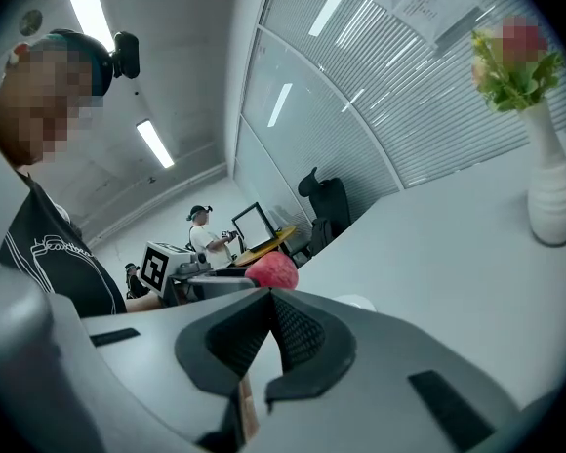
The actual distance between the apple at (273, 272) and the spot at pixel (263, 108) is close to 1704 mm.
In the real scene, the spot at pixel (205, 136) and the spot at pixel (305, 113) are separated by 3315 mm, point to point.
From the lens, the spot at pixel (305, 113) is about 953 mm away.
